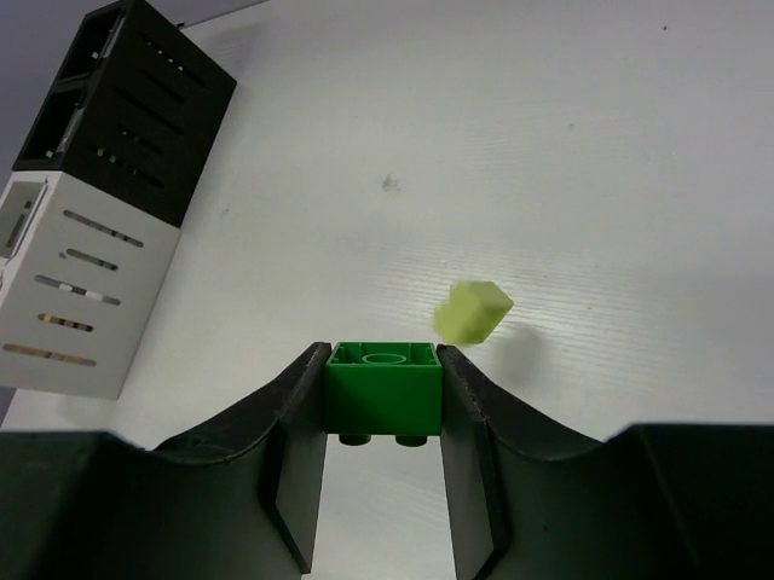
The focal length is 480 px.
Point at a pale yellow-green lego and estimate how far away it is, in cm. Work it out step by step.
Pixel: (477, 307)
Opposite edges: (450, 297), (492, 330)
Size in pixels = √((492 − 450)² + (330 − 297)²) = 53 px
Actual size ≈ 2.8 cm
Distance from the camera = focal length × actual size / size in pixels = 480 × 2.8 / 53 = 25.4 cm
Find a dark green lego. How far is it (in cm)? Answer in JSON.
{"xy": [382, 386], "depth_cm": 12.5}
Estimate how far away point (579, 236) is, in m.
0.291
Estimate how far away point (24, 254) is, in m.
0.397
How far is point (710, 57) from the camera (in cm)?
28.6
